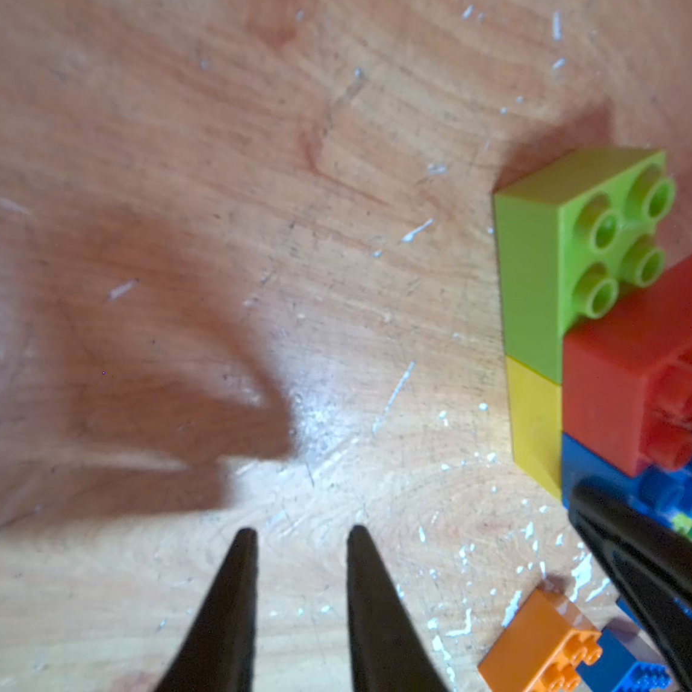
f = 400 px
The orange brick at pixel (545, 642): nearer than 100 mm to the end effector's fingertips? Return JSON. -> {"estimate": false}
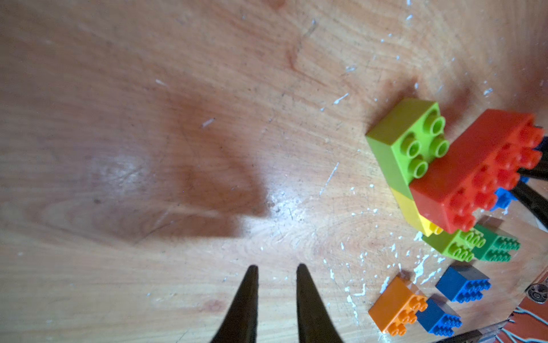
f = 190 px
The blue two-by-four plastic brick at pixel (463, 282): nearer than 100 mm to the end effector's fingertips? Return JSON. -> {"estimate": false}
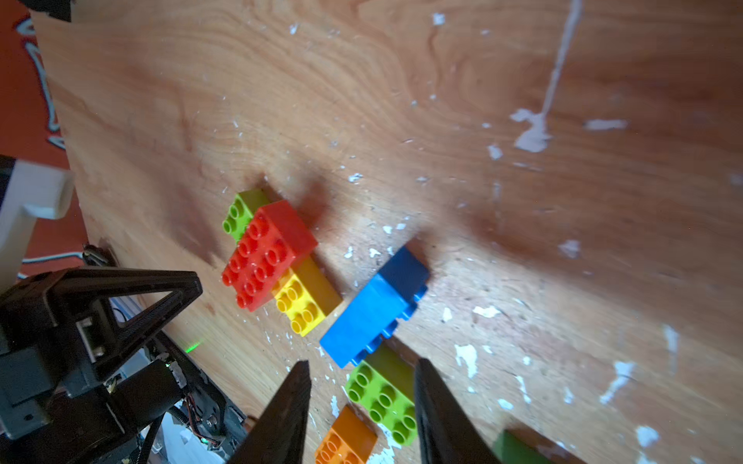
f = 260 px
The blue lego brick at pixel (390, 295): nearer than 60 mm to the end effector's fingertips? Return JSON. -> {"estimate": true}
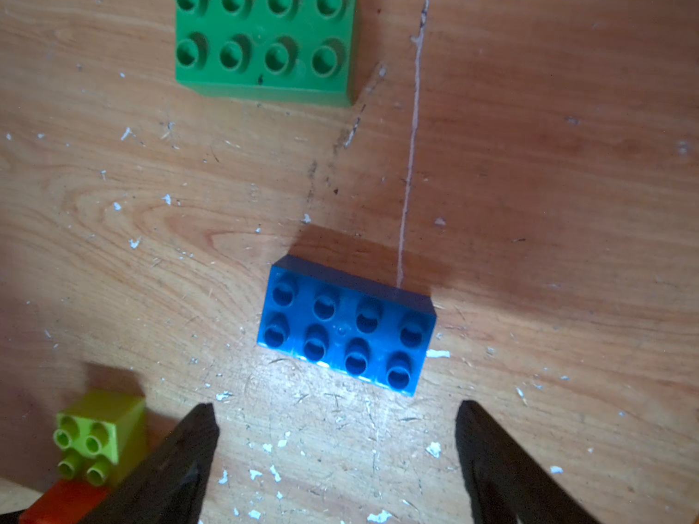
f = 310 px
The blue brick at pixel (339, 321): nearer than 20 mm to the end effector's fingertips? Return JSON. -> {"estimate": false}
